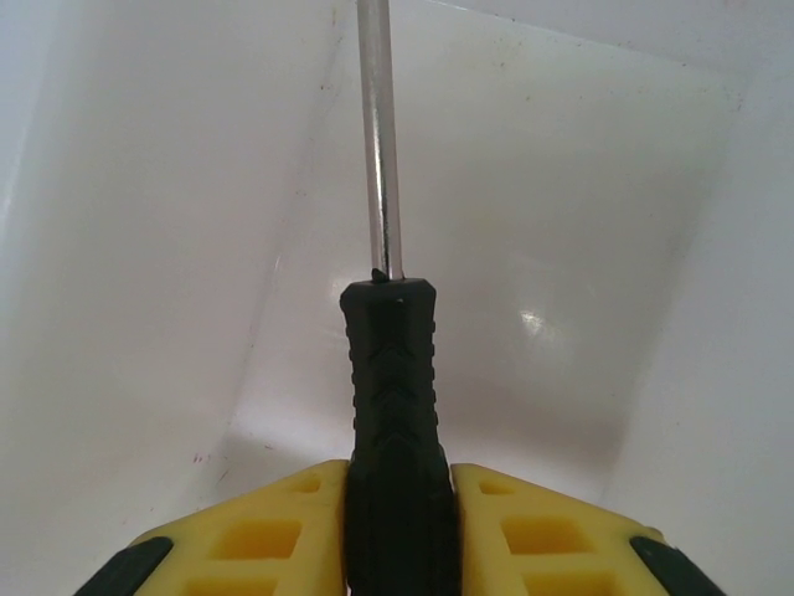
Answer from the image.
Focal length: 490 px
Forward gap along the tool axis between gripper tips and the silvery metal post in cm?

6.3 cm

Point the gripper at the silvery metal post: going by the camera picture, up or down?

Up

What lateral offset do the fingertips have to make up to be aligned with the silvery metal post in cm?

0.3 cm left

